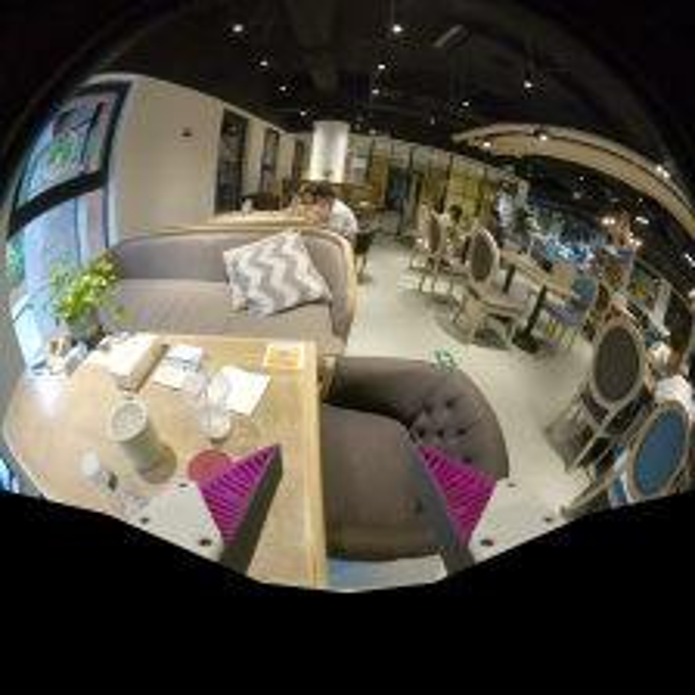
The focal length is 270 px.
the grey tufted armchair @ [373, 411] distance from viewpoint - 88.0 centimeters
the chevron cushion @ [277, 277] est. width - 35.2 centimeters
